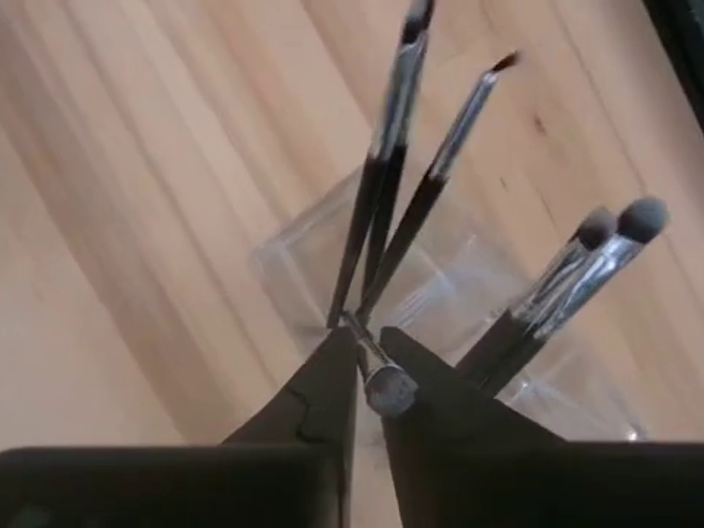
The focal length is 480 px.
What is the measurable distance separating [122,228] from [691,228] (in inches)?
10.22

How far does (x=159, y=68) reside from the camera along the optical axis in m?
0.202

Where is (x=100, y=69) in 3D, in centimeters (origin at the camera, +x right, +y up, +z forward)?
(-11.0, 8.5, 20.0)

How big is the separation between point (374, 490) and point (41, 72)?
243 millimetres

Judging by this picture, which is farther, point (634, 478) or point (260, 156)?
point (260, 156)

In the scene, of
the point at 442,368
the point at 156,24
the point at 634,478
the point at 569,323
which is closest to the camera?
the point at 634,478

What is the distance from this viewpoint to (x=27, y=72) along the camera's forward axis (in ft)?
0.649

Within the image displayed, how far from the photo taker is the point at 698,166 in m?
0.225

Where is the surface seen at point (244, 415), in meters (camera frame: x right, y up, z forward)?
(-0.051, -0.071, 0.218)

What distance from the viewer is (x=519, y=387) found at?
227 mm

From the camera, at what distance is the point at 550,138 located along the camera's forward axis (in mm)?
219

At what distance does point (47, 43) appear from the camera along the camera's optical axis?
0.197m

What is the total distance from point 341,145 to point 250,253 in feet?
0.206

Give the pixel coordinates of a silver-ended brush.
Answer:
(382, 385)

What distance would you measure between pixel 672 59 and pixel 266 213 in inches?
7.61

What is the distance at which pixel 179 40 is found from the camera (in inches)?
7.96

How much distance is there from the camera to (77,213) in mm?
204

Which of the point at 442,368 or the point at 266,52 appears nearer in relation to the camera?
the point at 442,368
